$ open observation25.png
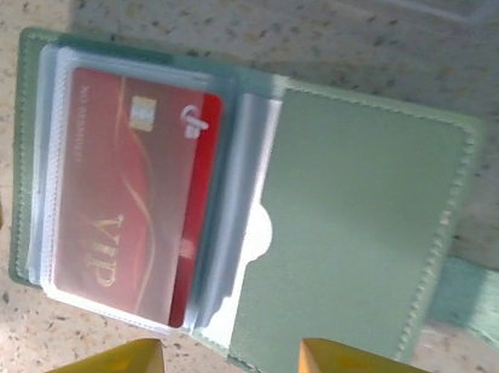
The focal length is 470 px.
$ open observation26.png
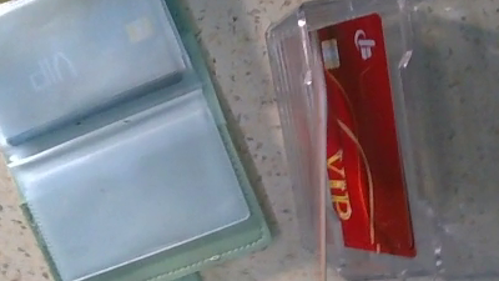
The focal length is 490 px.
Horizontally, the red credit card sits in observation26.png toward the right.
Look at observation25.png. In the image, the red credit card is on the left.
